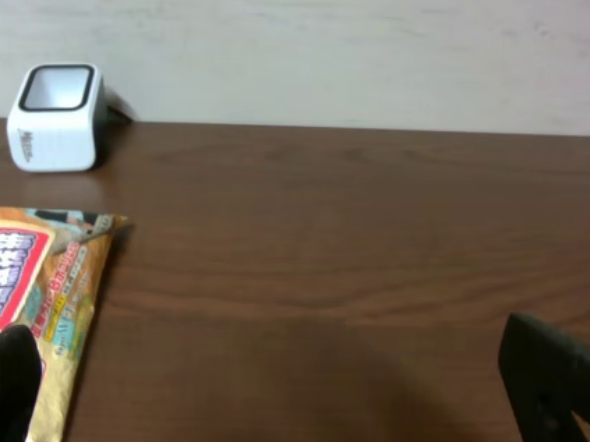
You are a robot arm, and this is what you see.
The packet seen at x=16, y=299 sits 22.5 centimeters from the gripper's fingertips.
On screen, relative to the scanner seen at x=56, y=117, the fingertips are lower.
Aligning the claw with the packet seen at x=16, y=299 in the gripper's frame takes 14.6 centimeters left and 9.3 centimeters down.
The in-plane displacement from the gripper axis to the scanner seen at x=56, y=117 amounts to 21.2 centimeters left and 4.5 centimeters down.
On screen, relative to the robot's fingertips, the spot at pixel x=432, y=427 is lower.
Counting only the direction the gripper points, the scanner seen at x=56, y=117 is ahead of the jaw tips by 38.2 centimeters.
